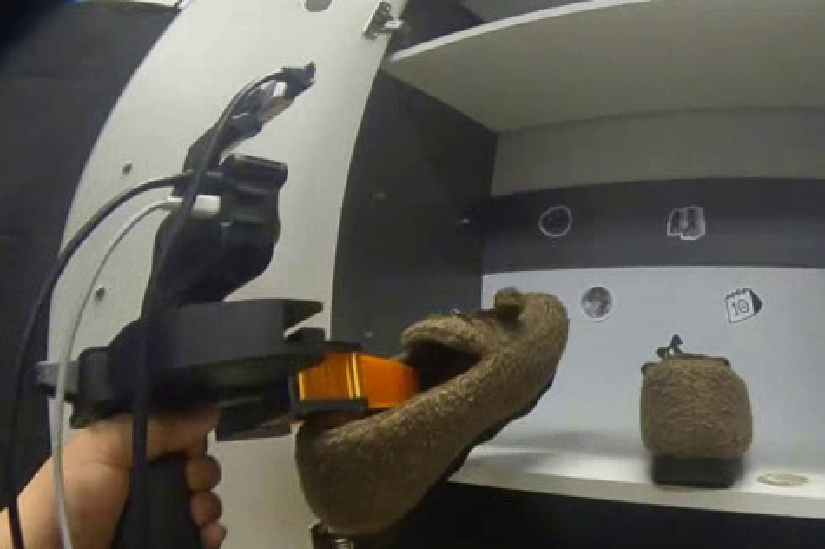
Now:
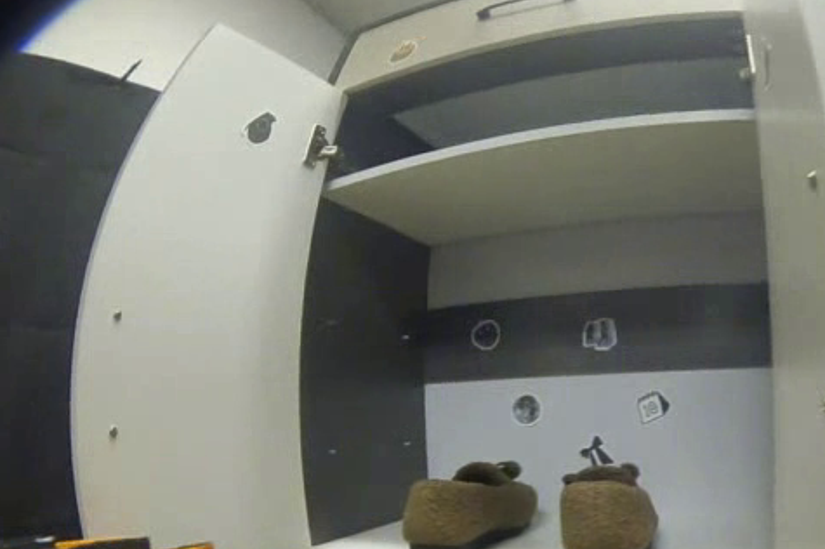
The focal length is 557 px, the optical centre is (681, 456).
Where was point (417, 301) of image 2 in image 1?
[480, 187]
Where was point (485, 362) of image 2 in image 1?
[553, 250]
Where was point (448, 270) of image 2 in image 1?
[517, 156]
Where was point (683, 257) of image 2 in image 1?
[784, 150]
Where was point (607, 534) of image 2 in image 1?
[703, 425]
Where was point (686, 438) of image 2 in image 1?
[781, 340]
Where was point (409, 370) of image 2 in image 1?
[465, 258]
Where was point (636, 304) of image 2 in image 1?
[727, 195]
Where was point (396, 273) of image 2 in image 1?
[458, 156]
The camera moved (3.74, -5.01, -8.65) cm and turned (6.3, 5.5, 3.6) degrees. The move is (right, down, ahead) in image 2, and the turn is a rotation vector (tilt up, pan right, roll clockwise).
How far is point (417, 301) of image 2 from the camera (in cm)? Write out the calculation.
In image 1: (480, 187)
Lens distortion: too large to triangulate
Estimated depth ≈ 69.2 cm
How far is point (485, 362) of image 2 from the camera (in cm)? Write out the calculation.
In image 1: (553, 250)
Lens distortion: too large to triangulate
Estimated depth ≈ 71.8 cm
